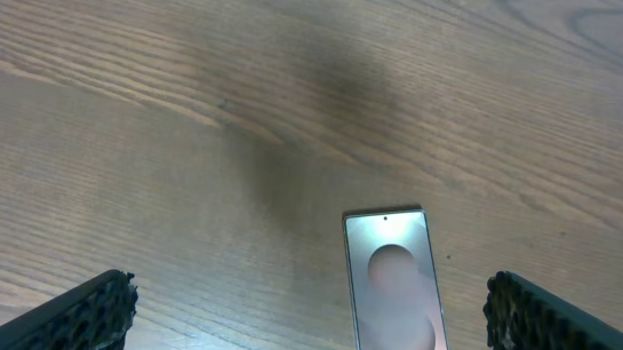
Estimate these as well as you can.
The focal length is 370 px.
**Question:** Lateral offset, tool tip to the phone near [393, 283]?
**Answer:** Right 7.0 centimeters

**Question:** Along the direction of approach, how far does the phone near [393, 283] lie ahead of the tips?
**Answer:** 17.3 centimeters

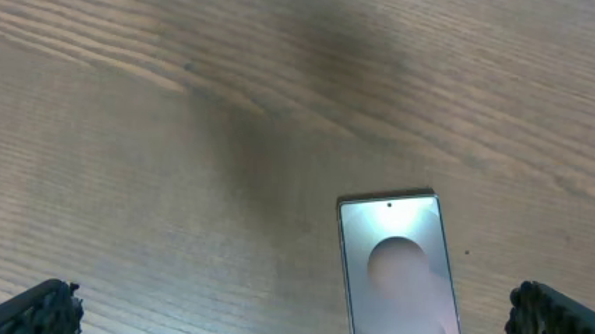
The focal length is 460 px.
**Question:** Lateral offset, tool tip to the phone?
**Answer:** Right 7.2 centimeters

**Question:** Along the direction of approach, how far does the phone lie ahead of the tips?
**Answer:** 17.6 centimeters

